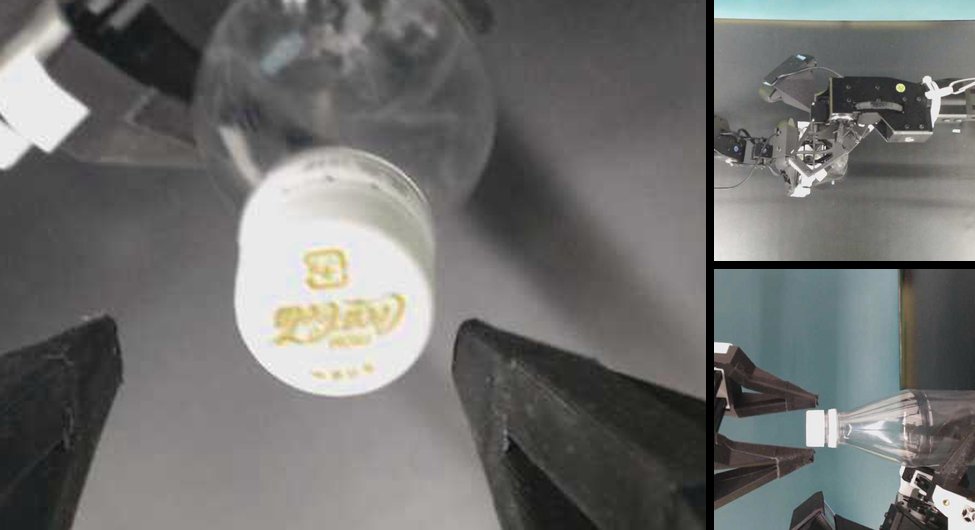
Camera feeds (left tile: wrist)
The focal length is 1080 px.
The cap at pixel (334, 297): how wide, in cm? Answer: About 2.9 centimeters
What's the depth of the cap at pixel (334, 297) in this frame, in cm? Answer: About 16.1 centimeters
